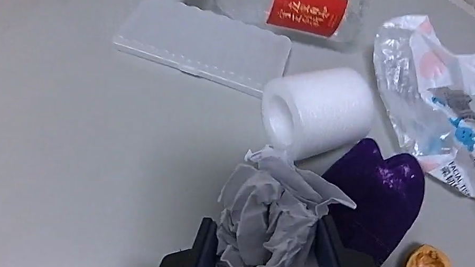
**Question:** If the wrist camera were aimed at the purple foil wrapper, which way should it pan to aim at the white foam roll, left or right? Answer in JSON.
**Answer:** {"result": "left"}

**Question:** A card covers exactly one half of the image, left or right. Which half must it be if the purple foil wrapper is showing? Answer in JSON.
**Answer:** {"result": "left"}

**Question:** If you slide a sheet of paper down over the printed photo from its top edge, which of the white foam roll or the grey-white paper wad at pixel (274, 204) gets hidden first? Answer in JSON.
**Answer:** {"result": "the white foam roll"}

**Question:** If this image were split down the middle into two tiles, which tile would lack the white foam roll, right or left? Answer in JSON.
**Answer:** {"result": "left"}

